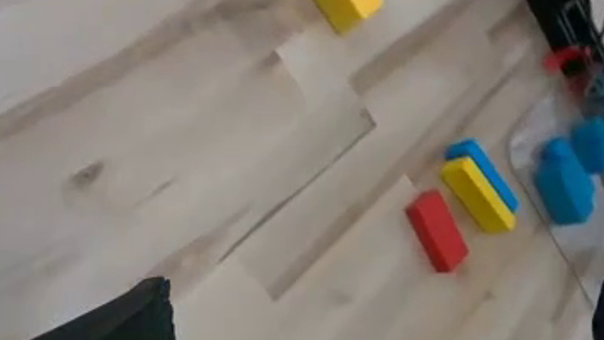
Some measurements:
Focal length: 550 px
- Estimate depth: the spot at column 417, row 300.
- Around 41.6 cm.
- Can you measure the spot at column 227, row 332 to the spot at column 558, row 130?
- Around 42.2 cm.
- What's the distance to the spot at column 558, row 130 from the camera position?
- Around 56.9 cm.
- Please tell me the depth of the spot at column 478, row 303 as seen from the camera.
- Around 45.3 cm.
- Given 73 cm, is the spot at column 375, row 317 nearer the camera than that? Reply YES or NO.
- YES.
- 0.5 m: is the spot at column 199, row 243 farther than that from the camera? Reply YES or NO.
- NO.
